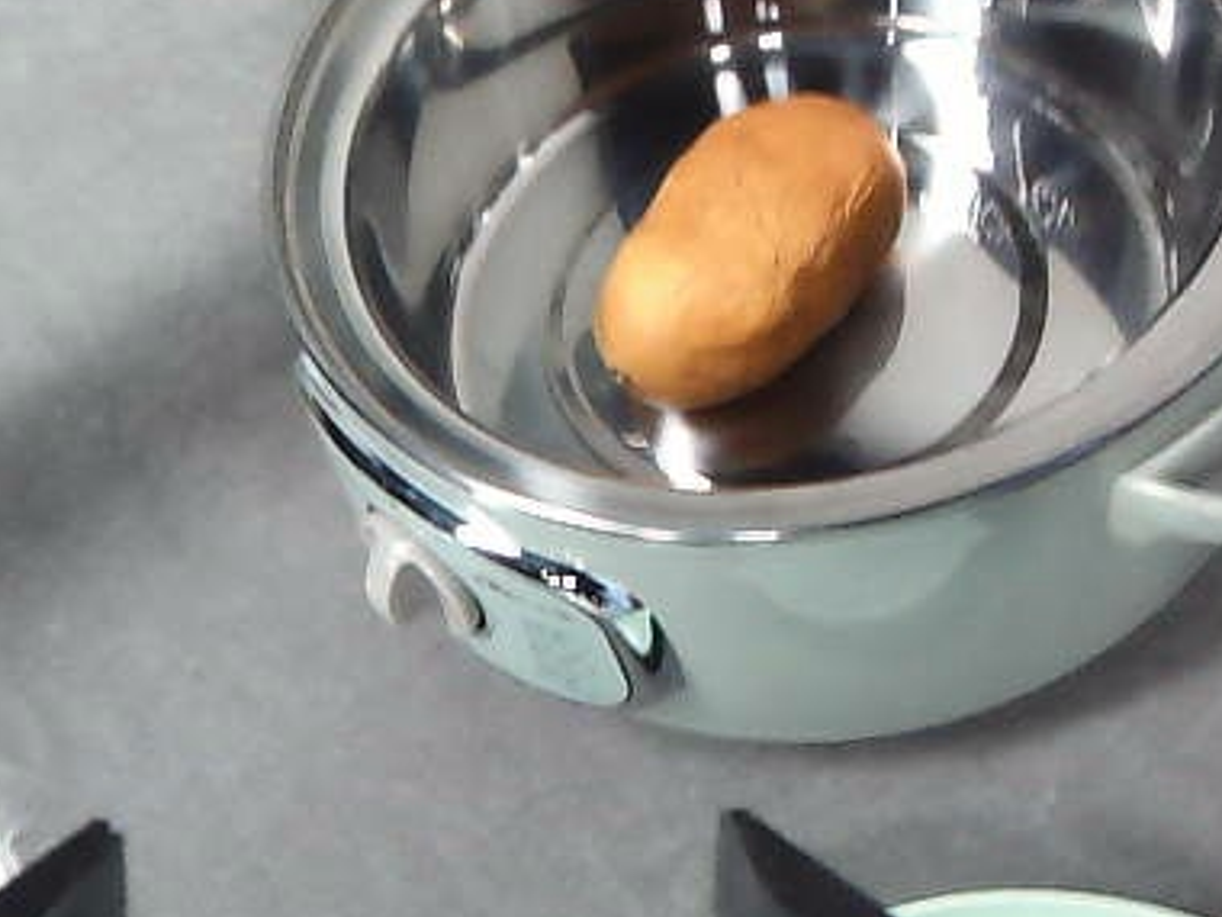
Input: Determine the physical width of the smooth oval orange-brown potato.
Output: 0.056m
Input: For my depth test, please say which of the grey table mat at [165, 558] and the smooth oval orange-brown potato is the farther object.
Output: The grey table mat
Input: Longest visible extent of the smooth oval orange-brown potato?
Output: 0.089m
